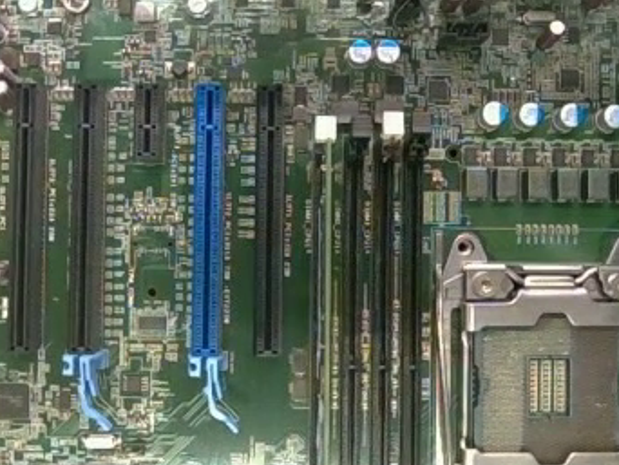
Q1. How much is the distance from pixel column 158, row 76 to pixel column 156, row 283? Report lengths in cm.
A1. 7.1 cm

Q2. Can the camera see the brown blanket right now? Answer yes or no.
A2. no

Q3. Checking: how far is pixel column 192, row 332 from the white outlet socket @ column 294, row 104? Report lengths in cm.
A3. I don't see any white outlet socket in this image.

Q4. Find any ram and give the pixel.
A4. column 330, row 328

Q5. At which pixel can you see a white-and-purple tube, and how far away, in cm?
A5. I'd need a view that shows the white-and-purple tube, and this one doesn't.

